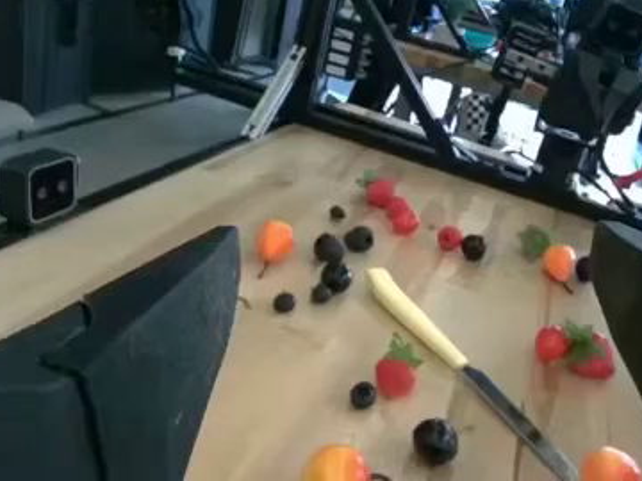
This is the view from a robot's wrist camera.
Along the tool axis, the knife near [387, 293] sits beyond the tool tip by 0.282 meters.
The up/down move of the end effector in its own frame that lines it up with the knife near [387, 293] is 0.195 meters down.
